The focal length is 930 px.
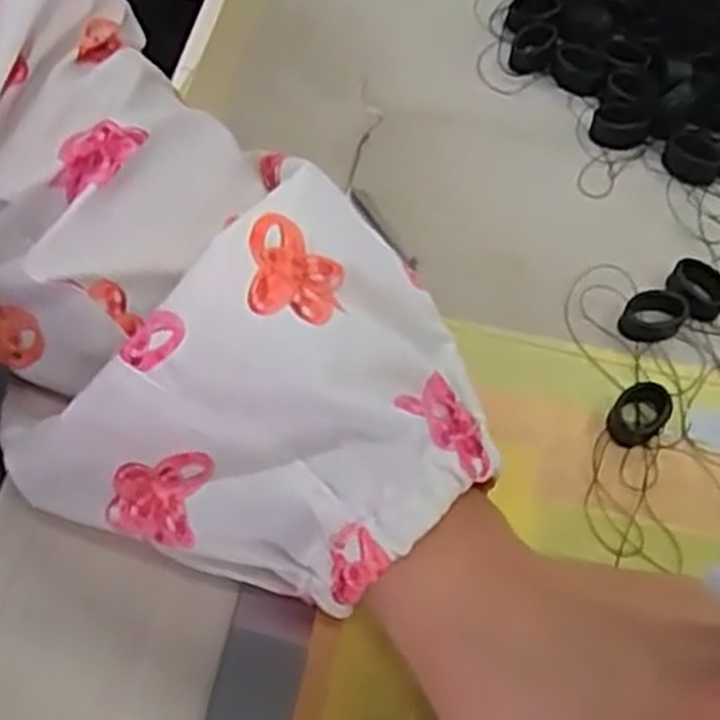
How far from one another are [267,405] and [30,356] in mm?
87

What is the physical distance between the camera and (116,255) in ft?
0.785

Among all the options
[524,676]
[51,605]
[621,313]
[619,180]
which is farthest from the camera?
[619,180]

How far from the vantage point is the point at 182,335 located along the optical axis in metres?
0.219

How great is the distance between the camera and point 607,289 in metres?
0.301

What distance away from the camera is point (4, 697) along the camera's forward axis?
9.84 inches

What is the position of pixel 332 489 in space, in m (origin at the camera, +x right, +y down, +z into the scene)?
(-0.006, 0.030, 0.216)

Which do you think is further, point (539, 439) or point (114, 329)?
point (539, 439)

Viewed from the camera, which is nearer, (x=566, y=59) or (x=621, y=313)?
(x=621, y=313)

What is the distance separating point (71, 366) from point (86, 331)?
0.046 ft

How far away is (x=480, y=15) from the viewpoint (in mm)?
365

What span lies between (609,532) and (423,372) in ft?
0.275

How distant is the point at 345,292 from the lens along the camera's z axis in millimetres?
237

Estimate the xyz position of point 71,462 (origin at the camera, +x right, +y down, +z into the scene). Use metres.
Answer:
(-0.074, 0.026, 0.240)

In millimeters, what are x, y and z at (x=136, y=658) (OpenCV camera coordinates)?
(-61, 82, 257)

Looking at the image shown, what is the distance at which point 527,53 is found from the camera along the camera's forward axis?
35.9 cm

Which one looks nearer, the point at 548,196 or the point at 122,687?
the point at 122,687

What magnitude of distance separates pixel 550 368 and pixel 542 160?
8.3cm

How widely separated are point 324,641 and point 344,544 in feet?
0.173

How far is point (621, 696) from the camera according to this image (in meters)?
0.197

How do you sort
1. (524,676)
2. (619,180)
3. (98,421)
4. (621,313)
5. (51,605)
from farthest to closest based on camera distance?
1. (619,180)
2. (621,313)
3. (51,605)
4. (98,421)
5. (524,676)

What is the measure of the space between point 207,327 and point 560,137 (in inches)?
7.04

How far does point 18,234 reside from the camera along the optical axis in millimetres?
250
